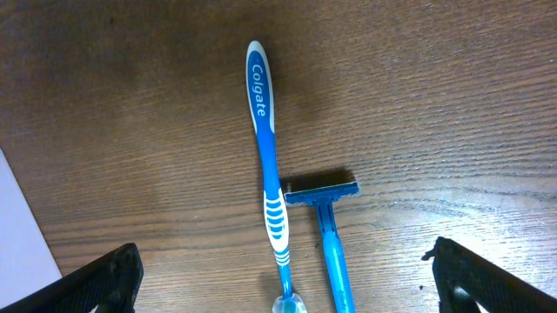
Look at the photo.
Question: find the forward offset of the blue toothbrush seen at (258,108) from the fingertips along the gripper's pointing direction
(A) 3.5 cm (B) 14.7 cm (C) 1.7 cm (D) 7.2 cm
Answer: D

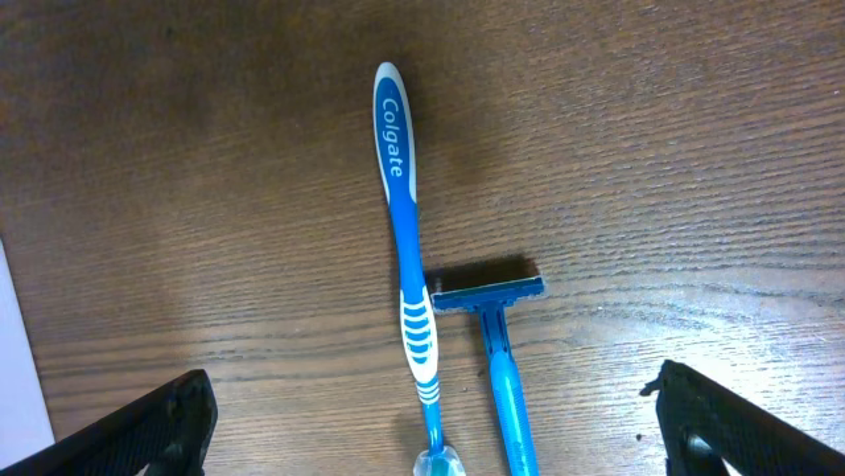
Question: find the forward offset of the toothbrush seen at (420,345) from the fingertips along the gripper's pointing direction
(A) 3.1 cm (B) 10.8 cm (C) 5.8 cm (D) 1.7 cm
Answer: C

